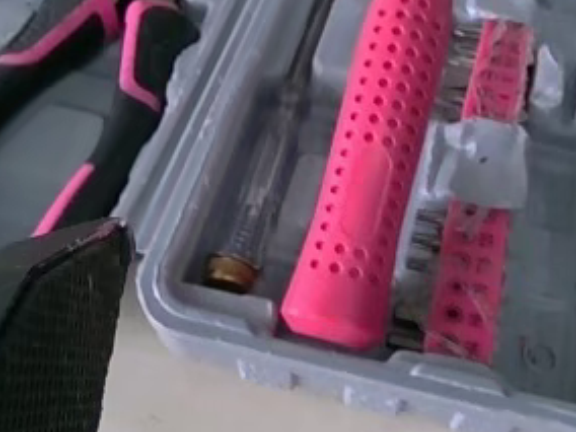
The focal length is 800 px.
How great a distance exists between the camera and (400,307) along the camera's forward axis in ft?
0.645

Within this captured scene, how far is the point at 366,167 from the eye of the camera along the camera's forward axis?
188mm

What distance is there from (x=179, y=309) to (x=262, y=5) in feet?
0.362

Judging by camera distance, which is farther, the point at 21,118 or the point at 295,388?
the point at 21,118

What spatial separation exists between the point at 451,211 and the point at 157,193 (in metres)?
0.077

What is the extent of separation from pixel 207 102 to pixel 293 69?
0.105 feet

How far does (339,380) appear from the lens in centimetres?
18.0

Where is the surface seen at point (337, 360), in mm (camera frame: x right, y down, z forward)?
(11, 32, 178)

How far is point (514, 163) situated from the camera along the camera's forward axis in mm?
218

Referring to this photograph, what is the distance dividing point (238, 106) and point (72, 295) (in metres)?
0.146

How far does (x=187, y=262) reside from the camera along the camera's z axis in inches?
7.71

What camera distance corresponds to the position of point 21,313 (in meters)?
0.072

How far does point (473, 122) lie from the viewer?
0.227 meters

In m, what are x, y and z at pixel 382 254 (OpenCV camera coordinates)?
(0.022, 0.009, 0.186)

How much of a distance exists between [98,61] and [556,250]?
0.145 metres

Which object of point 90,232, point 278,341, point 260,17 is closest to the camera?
point 90,232

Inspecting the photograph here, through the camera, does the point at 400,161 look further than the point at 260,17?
No

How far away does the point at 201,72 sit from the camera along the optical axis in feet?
0.754

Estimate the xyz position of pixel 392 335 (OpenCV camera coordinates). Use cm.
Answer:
(2.5, 2.8, 19.2)

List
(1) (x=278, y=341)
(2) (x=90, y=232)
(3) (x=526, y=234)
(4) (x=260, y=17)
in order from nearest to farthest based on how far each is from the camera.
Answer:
(2) (x=90, y=232) → (1) (x=278, y=341) → (3) (x=526, y=234) → (4) (x=260, y=17)

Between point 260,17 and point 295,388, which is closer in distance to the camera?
point 295,388

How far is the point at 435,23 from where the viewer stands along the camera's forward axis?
19.9 cm

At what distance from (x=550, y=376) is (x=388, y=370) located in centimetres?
4.6
